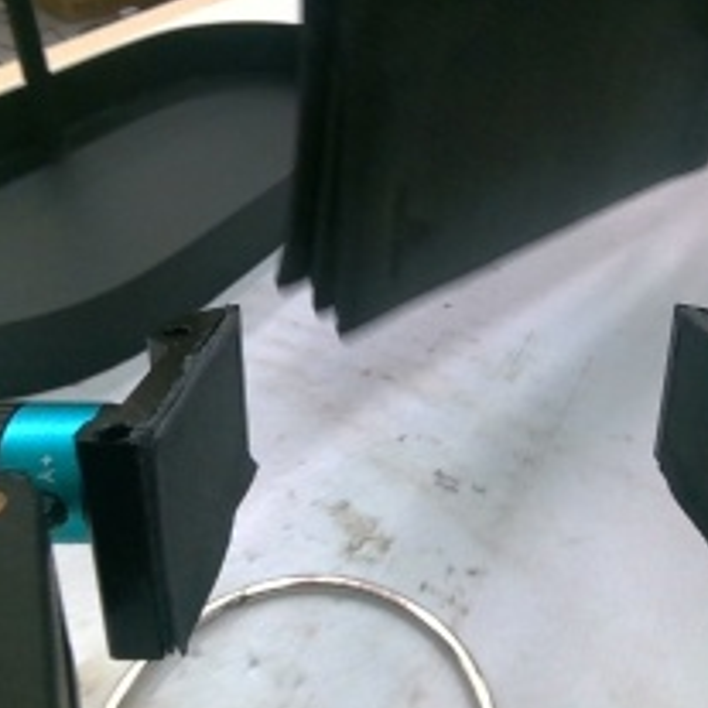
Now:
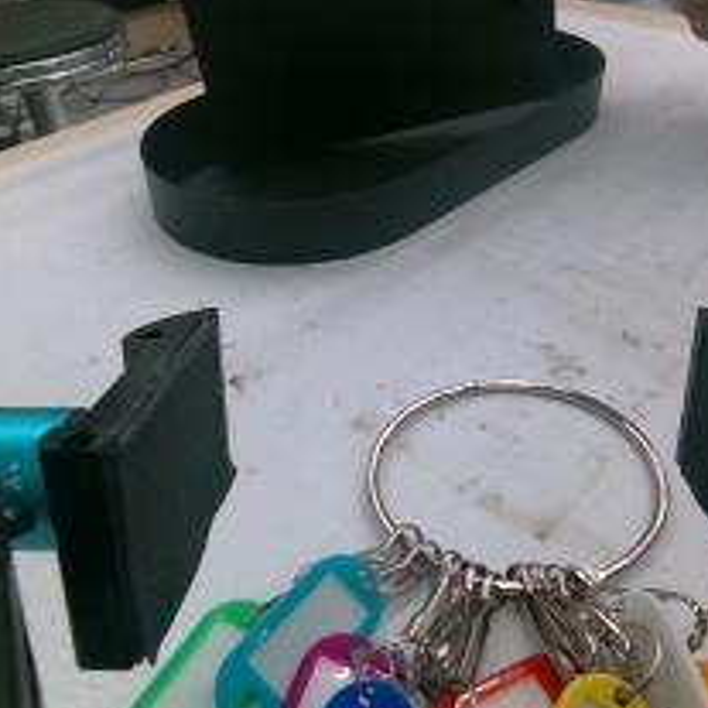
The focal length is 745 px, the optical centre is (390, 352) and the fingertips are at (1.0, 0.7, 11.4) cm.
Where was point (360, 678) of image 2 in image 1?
out of view
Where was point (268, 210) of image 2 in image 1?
out of view
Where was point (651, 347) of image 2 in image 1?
[472, 491]
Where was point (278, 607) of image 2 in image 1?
out of view
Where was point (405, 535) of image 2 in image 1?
out of view
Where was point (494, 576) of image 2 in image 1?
out of view
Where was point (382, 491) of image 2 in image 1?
out of view
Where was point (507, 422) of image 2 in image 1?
[288, 649]
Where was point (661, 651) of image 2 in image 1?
out of view
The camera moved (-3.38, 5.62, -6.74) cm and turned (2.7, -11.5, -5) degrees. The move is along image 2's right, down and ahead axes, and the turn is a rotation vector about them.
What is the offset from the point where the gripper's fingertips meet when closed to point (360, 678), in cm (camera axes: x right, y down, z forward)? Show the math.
In image 1: out of view, so can't triangulate
Estimated depth: about 16.3 cm
Right of the camera = (x - centre x) * depth / focal length = (360 - 390) * 16.3 / 745 = -0.7 cm
Down from the camera = (y - centre y) * depth / focal length = (678 - 352) * 16.3 / 745 = 7.1 cm
From the fingertips = (right, down, depth) - fingertips = (-0.7, 7.1, 16.3) - (1.0, 0.7, 11.4) = (-1.7, 6.4, 4.9) cm
Between the fingers? no
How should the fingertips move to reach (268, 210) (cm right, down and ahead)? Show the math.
In image 1: out of view, so can't triangulate
Estimated depth: about 30.6 cm
Right of the camera = (x - centre x) * depth / focal length = (268 - 390) * 30.6 / 745 = -5.0 cm
Down from the camera = (y - centre y) * depth / focal length = (210 - 352) * 30.6 / 745 = -5.8 cm
From the fingertips = (right, down, depth) - fingertips = (-5.0, -5.8, 30.6) - (1.0, 0.7, 11.4) = (-6.0, -6.5, 19.2) cm
Between the fingers? no
